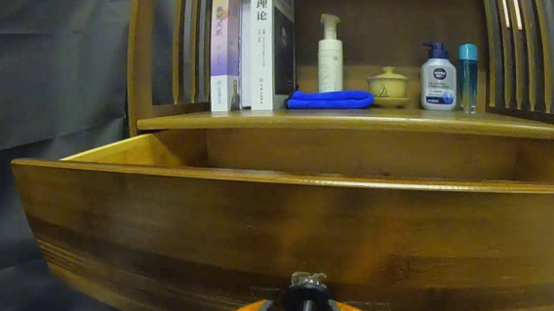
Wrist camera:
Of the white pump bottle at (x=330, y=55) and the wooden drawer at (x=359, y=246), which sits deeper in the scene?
It would be the white pump bottle.
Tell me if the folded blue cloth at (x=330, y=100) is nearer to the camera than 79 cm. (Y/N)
Y
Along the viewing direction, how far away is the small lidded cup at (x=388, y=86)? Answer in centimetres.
The small lidded cup at (x=388, y=86) sits about 50.8 cm away.
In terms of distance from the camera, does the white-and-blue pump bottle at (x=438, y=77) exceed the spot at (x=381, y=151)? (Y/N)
Y
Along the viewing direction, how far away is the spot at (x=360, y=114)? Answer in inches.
12.8 in, roughly.
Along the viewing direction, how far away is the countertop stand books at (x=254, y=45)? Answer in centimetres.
46.1 cm.
